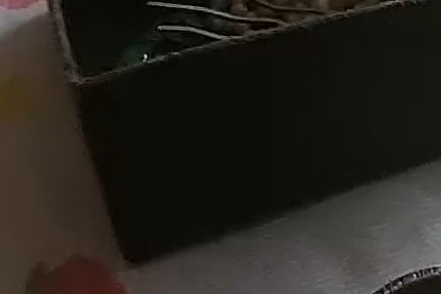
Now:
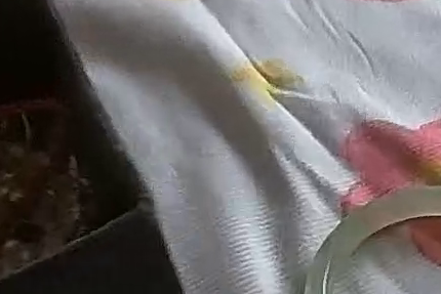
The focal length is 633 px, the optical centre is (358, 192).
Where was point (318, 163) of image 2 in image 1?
out of view
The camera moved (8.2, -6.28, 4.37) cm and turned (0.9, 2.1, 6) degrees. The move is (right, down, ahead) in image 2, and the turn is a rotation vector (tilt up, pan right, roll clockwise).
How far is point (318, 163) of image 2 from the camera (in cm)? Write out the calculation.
Same point in image 1: out of view, so can't triangulate
Depth by eye ≈ 18.3 cm
